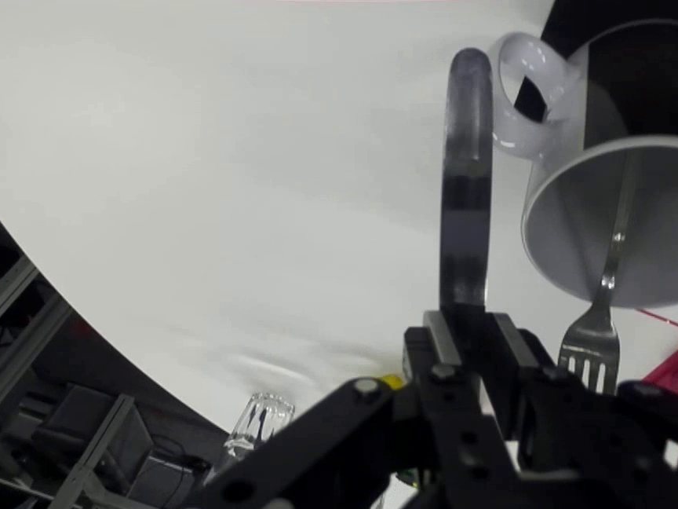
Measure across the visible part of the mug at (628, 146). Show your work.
Actual size: about 12.7 cm
Endpoints: (602, 35), (665, 304)
Size in the image = sqrt((665 - 602)^2 + (304 - 35)^2) = 276 px
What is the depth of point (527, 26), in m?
0.263
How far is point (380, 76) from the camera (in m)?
0.303
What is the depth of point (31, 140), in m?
0.425
